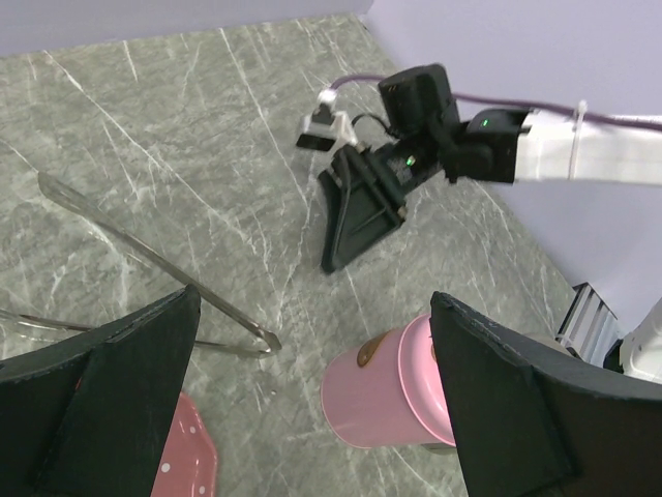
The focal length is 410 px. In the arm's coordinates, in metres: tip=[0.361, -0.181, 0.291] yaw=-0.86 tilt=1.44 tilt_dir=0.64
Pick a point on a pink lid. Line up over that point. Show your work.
Pink lid: pixel (417, 364)
Where the gripper would land: (180, 410)
Error right in the image ~ 0.145 m
Error up in the image ~ 0.024 m
Image right, in the arm's axes = (cos(yaw), sin(yaw)) = (cos(-0.86), sin(-0.86)) = (0.652, -0.758)
Image up, in the arm's axes = (-sin(yaw), cos(yaw)) = (0.758, 0.652)
Move = error right * image right + error up * image up = 0.145 * (0.652, -0.758) + 0.024 * (0.758, 0.652) = (0.113, -0.094) m
New position = tip + move = (0.361, -0.181) + (0.113, -0.094) = (0.474, -0.275) m
Distance to move = sqrt(0.113**2 + (-0.094)**2) = 0.147 m
Lined up to begin with (within 0.02 m)? 0.147 >= 0.02, so no
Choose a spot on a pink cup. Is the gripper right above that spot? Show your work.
Pink cup: pixel (383, 392)
Where the gripper would land: (180, 410)
Error right in the image ~ 0.145 m
Error up in the image ~ 0.012 m
Image right, in the arm's axes = (cos(yaw), sin(yaw)) = (cos(-0.86), sin(-0.86)) = (0.652, -0.758)
Image up, in the arm's axes = (-sin(yaw), cos(yaw)) = (0.758, 0.652)
Move = error right * image right + error up * image up = 0.145 * (0.652, -0.758) + 0.012 * (0.758, 0.652) = (0.104, -0.102) m
New position = tip + move = (0.361, -0.181) + (0.104, -0.102) = (0.465, -0.283) m
Distance to move = sqrt(0.104**2 + (-0.102)**2) = 0.146 m
Lined up (within 0.02 m)? 0.146 >= 0.02, so no
